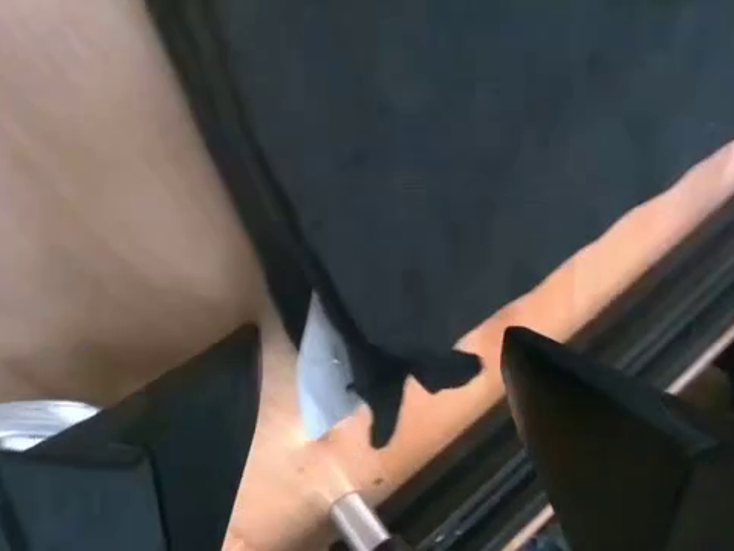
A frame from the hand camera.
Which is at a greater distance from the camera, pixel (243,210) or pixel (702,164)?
pixel (702,164)
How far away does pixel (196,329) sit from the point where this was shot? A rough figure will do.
9 centimeters
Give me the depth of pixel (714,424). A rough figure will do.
7 centimeters
